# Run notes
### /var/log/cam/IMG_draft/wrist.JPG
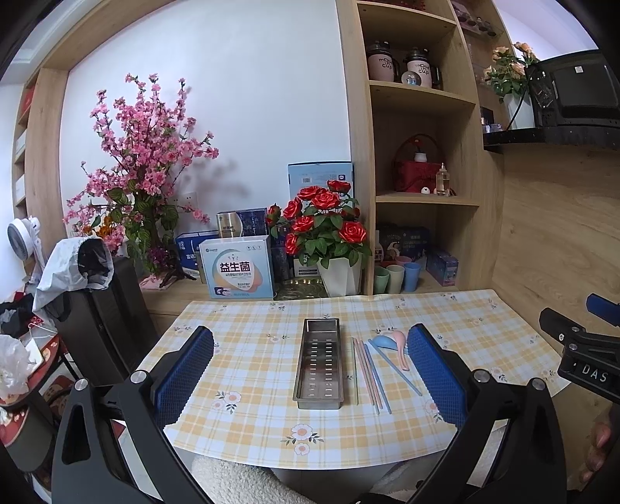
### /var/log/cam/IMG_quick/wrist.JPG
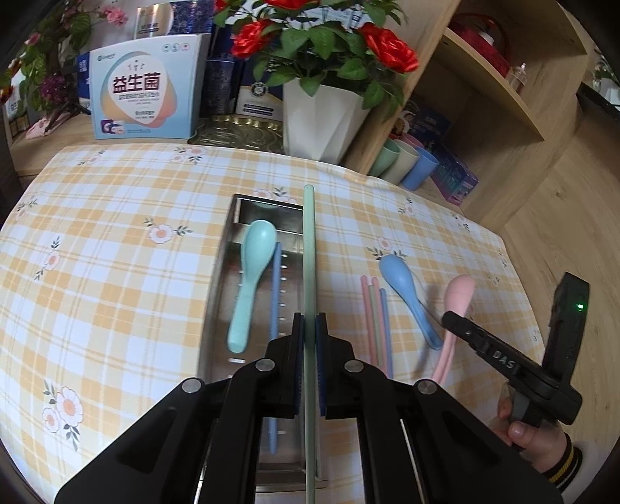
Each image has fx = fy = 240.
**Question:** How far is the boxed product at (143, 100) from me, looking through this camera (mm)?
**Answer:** Approximately 317 mm.

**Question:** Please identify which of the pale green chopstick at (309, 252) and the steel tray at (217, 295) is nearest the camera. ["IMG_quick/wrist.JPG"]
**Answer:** The pale green chopstick is the nearer one.

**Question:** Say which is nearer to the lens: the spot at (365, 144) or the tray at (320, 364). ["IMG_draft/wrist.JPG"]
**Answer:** The tray at (320, 364), by the look of it.

